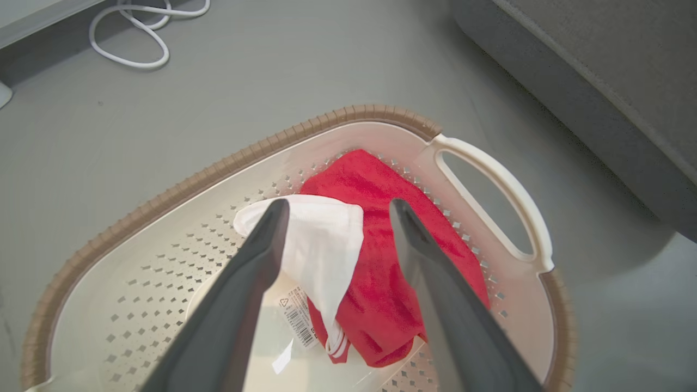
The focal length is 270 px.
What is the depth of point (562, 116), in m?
0.347
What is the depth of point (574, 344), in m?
0.151
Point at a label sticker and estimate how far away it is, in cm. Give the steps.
Location: (291, 302)
Edge pixels: (287, 293), (316, 343)
Apparent span = √((316 - 287)² + (343 - 293)²) = 58 px
Actual span ≈ 5.9 cm
Depth = focal length · actual span / apparent span = 270 · 5.9 / 58 = 27.5 cm
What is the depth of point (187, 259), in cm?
22.4
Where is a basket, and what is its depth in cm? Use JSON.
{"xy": [110, 314], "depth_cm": 17.5}
